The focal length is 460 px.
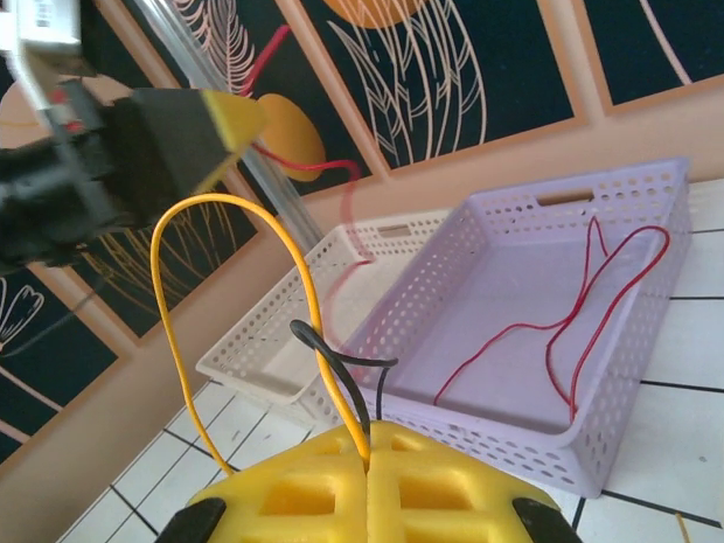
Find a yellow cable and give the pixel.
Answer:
(224, 196)

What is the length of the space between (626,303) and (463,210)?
0.301 metres

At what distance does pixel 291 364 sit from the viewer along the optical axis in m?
0.661

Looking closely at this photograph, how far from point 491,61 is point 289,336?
1.578ft

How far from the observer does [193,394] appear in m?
0.799

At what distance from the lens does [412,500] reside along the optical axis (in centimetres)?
7.1

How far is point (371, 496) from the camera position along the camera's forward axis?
0.208 feet

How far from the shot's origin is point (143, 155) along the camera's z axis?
9.16 inches

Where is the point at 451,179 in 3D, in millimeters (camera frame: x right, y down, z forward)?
(141, -145, 732)

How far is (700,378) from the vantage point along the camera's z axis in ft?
1.129

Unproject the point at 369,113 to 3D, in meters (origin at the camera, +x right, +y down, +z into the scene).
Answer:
(0.012, -0.250, 0.737)

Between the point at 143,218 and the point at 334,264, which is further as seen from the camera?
the point at 334,264

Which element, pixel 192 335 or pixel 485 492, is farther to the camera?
pixel 192 335

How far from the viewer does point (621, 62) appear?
50.6cm

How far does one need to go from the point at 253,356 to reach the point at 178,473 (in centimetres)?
18.5

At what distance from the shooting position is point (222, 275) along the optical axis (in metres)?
0.878

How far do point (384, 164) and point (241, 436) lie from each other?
1.584ft

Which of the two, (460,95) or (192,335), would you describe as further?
(192,335)

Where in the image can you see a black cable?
[333,359]
